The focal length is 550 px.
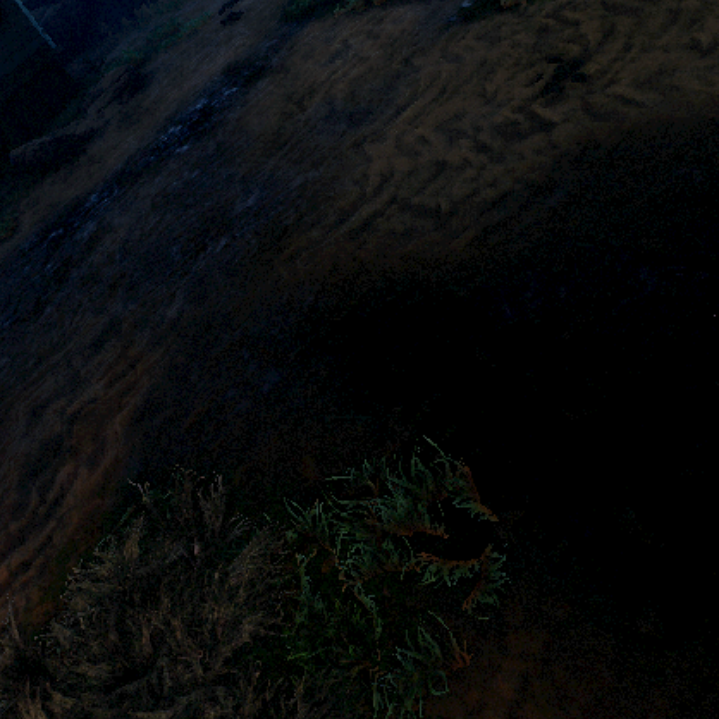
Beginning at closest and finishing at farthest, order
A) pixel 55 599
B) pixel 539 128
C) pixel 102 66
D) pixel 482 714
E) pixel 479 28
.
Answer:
pixel 482 714 → pixel 55 599 → pixel 539 128 → pixel 479 28 → pixel 102 66

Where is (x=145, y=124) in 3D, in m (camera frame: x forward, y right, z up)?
(8.50, -3.44, 3.78)

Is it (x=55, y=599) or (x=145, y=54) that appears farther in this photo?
(x=145, y=54)

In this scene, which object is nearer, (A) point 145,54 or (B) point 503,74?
(B) point 503,74

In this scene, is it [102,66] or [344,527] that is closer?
[344,527]

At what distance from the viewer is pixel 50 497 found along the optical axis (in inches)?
139

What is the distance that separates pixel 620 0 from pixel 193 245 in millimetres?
4102

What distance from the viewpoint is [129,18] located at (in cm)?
1645

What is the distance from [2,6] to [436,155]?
13.2 meters

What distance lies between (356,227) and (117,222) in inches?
149

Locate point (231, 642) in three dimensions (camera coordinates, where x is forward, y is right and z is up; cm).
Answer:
(205, -47, -102)

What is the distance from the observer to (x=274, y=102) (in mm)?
6538

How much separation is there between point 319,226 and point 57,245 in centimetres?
443

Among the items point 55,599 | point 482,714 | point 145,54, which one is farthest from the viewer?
point 145,54

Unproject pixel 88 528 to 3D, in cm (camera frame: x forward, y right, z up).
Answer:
(318, -157, -96)

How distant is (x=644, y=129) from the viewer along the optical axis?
323 centimetres

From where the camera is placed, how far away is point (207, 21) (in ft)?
38.2

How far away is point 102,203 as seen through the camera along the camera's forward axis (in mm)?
6966

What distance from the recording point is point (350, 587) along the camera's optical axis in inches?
86.7

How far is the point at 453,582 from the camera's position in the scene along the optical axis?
6.98ft

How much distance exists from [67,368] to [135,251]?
1.49 metres

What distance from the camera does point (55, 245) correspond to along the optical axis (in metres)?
6.75

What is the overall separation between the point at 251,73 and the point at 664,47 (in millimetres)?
5847
